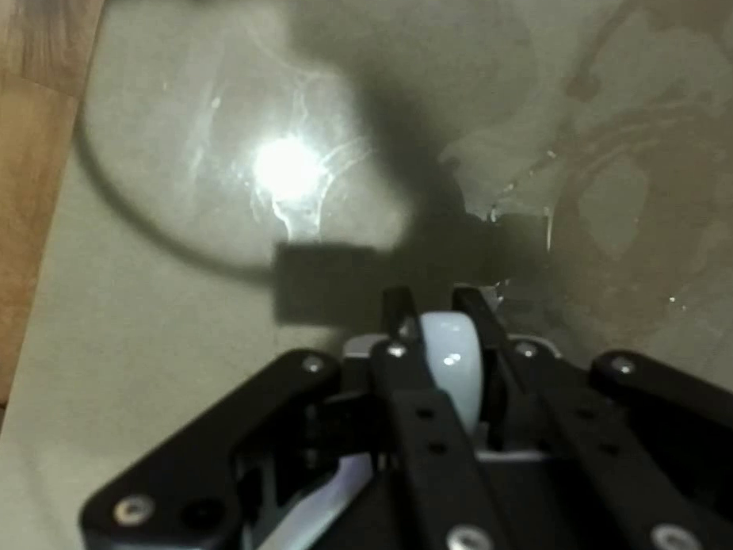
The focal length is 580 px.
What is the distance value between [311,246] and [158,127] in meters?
0.060

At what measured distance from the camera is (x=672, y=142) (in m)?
0.179

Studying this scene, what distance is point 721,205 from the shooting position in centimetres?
18.4

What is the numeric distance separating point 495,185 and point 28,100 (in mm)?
1089

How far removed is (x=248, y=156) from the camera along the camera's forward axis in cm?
17.8

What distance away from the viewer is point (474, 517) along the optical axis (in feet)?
0.241

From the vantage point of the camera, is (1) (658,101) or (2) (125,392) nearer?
(1) (658,101)

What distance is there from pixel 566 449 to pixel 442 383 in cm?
4.3

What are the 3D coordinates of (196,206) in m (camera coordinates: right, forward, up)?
(-0.054, 0.182, 0.022)

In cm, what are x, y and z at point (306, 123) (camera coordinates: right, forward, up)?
(-1.8, 17.5, 4.6)

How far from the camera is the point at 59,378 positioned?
200 millimetres

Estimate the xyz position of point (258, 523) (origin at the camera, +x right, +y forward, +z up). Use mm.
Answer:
(-19, 99, -43)

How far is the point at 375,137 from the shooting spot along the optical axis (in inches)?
6.96

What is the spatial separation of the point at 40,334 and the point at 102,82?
0.290 feet

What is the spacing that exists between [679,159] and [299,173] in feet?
0.375

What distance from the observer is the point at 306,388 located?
4.41 inches

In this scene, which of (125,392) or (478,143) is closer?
(478,143)

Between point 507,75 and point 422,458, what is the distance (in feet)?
0.411

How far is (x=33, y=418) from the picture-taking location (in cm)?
20.4

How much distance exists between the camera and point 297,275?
19.0cm
